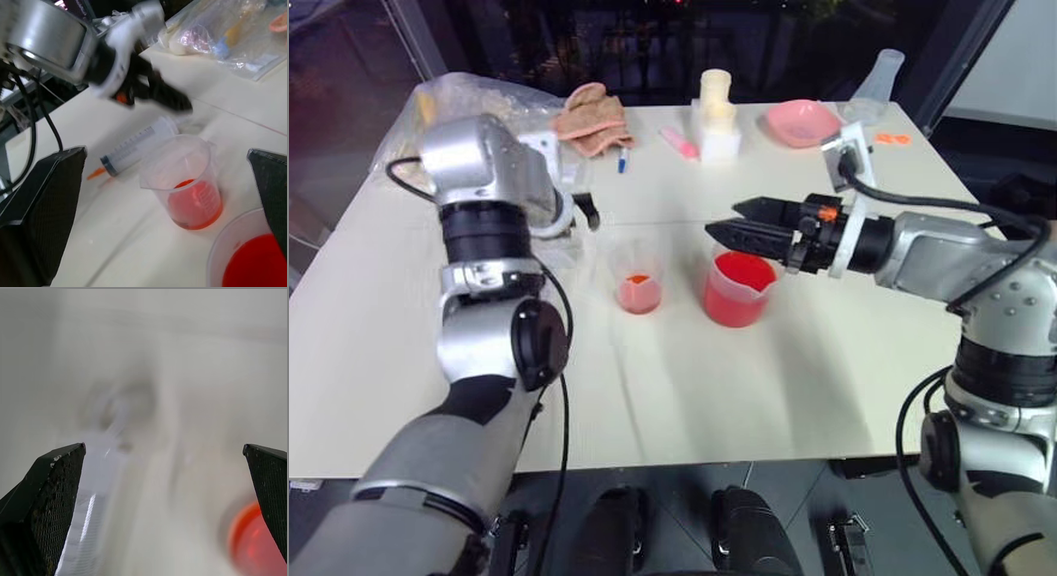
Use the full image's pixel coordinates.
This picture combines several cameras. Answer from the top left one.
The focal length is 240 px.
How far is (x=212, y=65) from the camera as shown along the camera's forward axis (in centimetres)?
51.2

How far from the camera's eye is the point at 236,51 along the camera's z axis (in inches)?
19.39

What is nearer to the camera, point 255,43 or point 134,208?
point 134,208

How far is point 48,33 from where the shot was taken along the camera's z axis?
0.20 metres

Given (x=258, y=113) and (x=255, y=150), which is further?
(x=258, y=113)

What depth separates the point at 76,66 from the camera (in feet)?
0.70

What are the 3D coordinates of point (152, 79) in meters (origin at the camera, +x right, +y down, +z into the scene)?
(0.011, -0.075, 0.277)

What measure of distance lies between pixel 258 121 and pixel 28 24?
316 mm

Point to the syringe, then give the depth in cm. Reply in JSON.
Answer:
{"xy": [137, 142], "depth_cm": 38.4}

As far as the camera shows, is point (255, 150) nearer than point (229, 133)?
Yes

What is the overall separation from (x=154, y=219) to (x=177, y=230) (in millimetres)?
35

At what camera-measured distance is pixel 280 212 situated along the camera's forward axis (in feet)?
0.25

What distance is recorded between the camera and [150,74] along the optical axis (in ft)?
0.90

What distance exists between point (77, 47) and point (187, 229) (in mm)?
226

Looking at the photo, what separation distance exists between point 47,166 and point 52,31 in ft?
0.55

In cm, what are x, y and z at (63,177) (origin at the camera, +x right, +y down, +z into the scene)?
(-2.5, 1.1, 7.4)

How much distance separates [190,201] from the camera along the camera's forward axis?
9.27 inches

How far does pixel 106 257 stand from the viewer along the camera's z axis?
0.29 m
